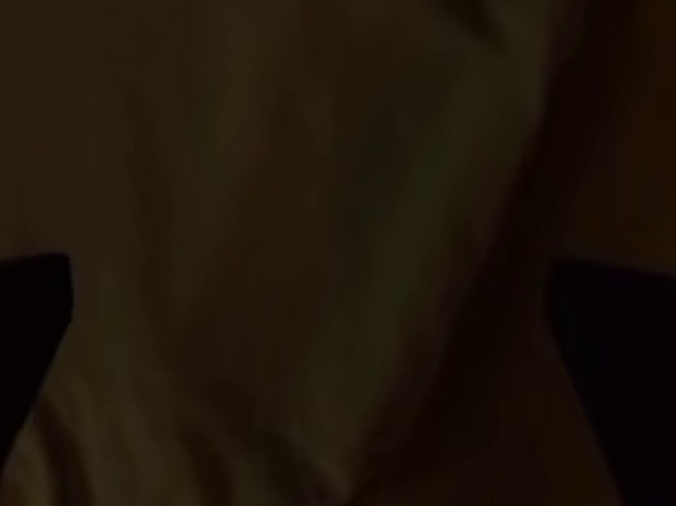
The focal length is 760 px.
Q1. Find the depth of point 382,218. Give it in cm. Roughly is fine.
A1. Approximately 25cm

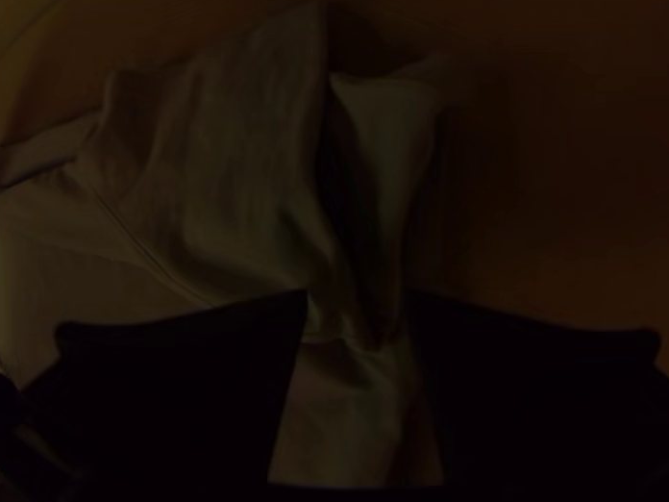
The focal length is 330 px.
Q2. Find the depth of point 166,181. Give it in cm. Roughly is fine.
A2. Approximately 17cm

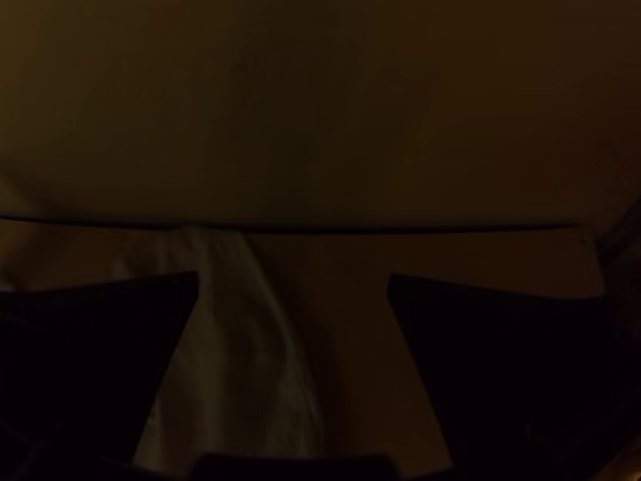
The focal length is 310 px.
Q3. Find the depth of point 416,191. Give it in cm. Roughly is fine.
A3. Approximately 27cm

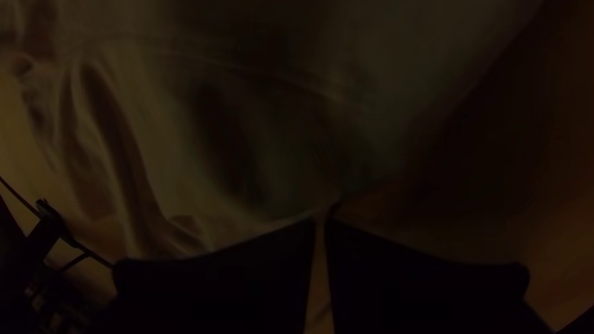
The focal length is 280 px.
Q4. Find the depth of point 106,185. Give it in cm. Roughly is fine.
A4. Approximately 13cm

